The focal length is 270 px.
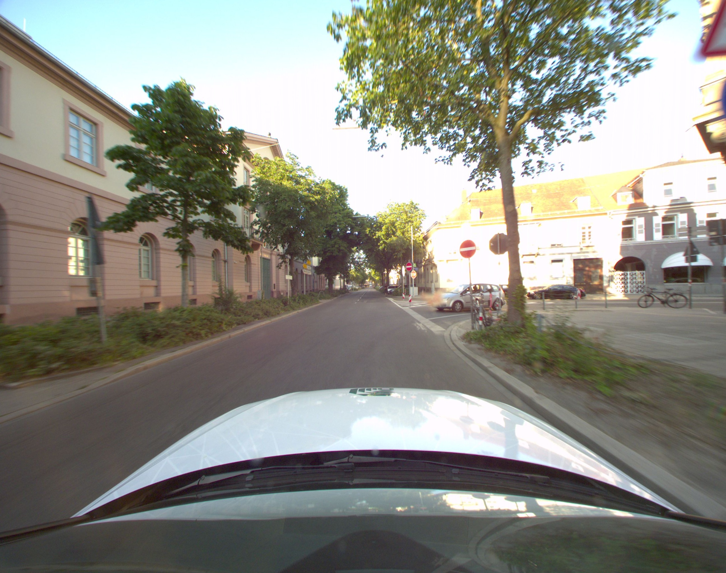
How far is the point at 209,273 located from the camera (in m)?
19.4

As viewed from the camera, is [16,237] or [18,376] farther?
[16,237]

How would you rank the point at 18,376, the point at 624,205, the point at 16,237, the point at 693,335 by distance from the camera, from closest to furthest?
the point at 18,376, the point at 693,335, the point at 16,237, the point at 624,205

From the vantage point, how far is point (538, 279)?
29672 mm

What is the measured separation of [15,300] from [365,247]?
2999 centimetres

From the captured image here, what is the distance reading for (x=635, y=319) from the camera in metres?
8.20

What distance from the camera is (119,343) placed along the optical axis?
20.5ft

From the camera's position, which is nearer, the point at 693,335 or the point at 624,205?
the point at 693,335

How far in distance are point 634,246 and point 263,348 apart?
35096mm

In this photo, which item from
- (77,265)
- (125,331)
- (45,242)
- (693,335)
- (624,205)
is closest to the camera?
(693,335)

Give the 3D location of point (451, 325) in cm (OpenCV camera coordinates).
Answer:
(293, 142, 960)

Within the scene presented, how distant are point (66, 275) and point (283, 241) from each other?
411 inches

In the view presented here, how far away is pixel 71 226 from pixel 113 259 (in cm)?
200

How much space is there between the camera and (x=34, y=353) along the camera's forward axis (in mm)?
4861

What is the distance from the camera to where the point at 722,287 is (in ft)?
33.1

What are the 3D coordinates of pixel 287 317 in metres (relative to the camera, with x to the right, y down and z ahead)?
(-4.26, 1.73, 14.39)

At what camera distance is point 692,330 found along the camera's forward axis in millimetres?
6224

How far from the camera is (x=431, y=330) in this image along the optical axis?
867 cm

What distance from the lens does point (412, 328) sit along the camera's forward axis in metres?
9.08

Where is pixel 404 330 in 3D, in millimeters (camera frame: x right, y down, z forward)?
(1157, 1453, 8757)

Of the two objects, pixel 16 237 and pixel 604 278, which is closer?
pixel 16 237

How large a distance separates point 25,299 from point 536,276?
3634 cm

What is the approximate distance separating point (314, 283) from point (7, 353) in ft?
173
